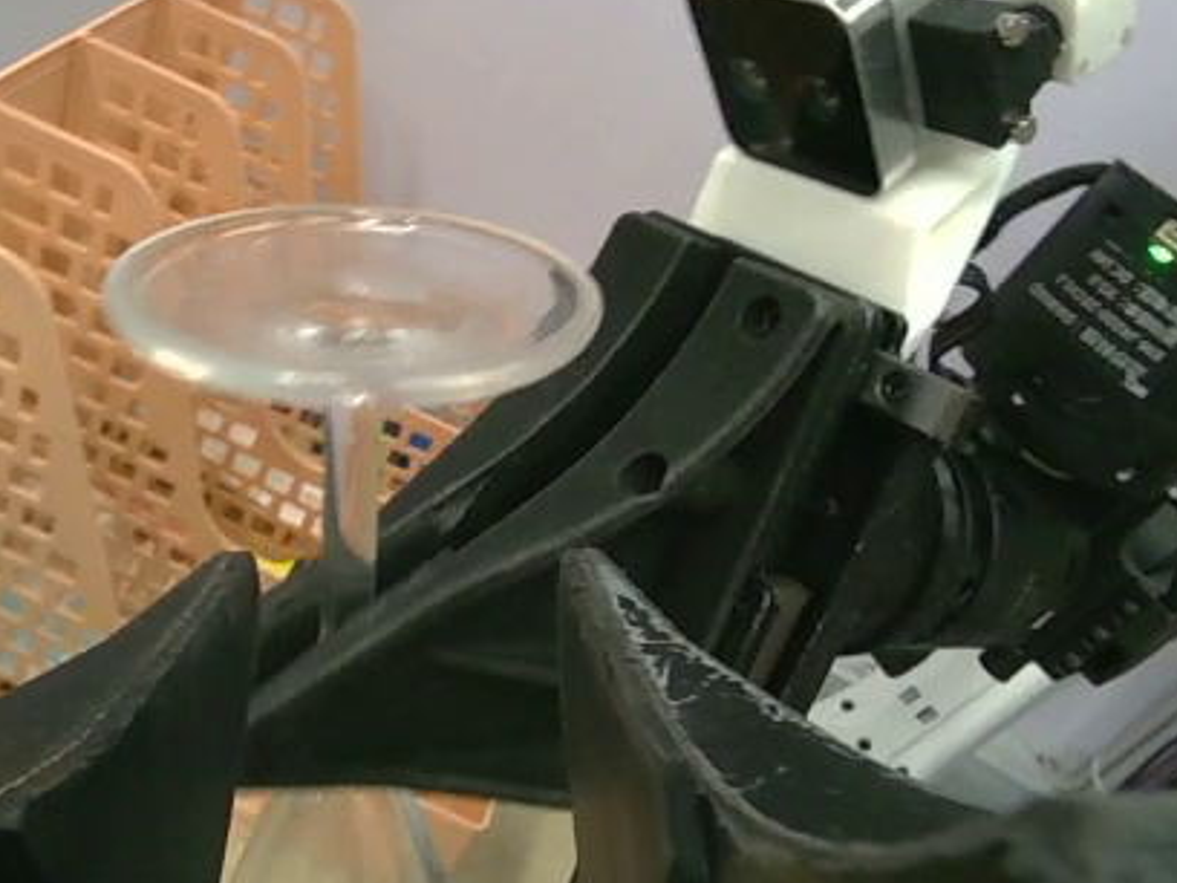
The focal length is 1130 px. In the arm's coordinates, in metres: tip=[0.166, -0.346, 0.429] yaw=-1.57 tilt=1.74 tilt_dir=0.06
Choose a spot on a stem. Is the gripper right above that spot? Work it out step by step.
Stem: pixel (350, 520)
Going straight down, the gripper lands at: (320, 768)
Offset right in the image ≈ -0.006 m (as if seen from straight overhead; perspective puts the point's pixel right of the landing spot)
Offset up in the image ≈ 0.021 m
Image right, in the arm's axes = (cos(yaw), sin(yaw)) = (cos(-1.57), sin(-1.57)) = (0.001, -1.000)
Image up, in the arm's axes = (-sin(yaw), cos(yaw)) = (1.000, 0.001)
Move = offset right × image right + offset up × image up = -0.006 × (0.001, -1.000) + 0.021 × (1.000, 0.001) = (0.021, 0.006) m
New position = tip + move = (0.166, -0.346) + (0.021, 0.006) = (0.187, -0.340) m
Length of the move = √(0.021² + 0.006²) = 0.022 m
Lined up (within 0.02 m)? 0.022 ≥ 0.02, so no
